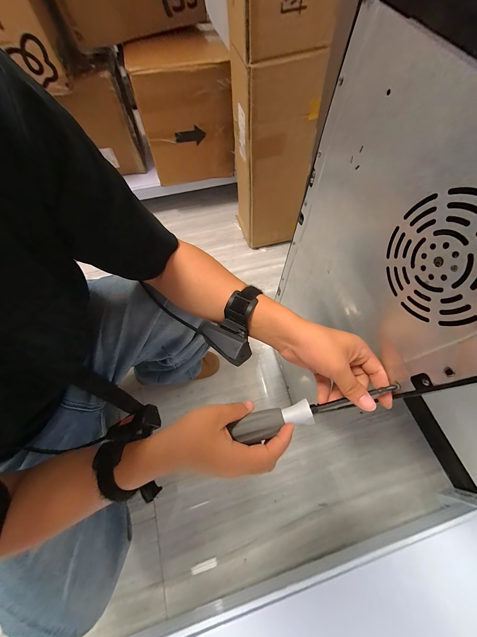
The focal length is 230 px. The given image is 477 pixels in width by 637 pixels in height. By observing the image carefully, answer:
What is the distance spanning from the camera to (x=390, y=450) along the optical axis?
2.197 feet

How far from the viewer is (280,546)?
57.9cm

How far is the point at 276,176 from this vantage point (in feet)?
2.652

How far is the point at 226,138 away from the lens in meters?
0.844

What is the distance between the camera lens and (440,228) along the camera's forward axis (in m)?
0.175

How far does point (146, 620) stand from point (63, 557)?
0.342 meters

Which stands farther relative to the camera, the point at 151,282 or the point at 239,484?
the point at 239,484

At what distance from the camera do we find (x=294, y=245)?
45.8 cm

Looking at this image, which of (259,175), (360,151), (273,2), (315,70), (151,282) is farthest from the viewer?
(259,175)

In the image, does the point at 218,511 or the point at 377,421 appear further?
the point at 377,421

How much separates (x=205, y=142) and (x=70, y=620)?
1212 millimetres

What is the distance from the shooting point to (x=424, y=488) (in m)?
0.631

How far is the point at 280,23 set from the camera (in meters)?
0.473

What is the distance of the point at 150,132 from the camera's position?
772mm

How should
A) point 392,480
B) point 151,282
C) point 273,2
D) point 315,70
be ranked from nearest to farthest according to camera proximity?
point 151,282, point 273,2, point 315,70, point 392,480

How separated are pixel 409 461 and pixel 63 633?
0.816 metres

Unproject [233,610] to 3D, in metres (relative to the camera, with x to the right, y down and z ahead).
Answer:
(-0.010, 0.561, 0.447)

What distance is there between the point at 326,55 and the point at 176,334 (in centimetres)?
70.6

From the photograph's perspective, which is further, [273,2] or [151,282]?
[273,2]

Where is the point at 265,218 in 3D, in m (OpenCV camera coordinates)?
(0.107, -0.402, 0.940)

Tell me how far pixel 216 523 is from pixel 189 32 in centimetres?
138.6

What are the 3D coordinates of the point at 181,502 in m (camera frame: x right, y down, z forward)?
(-0.152, 0.492, 0.624)

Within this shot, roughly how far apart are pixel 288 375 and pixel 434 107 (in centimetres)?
68.5
